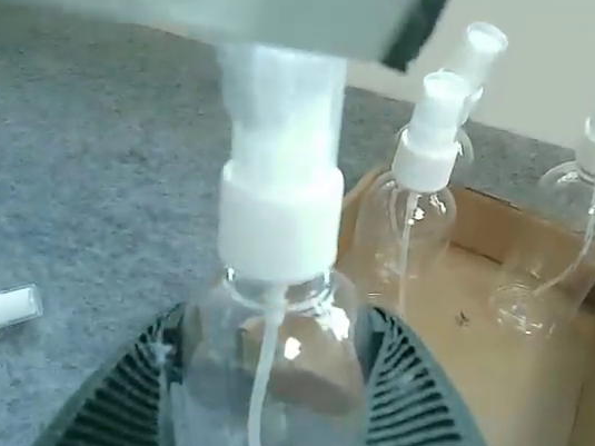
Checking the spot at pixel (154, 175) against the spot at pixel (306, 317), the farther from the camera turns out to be the spot at pixel (154, 175).
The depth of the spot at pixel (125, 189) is 34 centimeters.
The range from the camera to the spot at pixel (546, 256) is 29 centimeters.
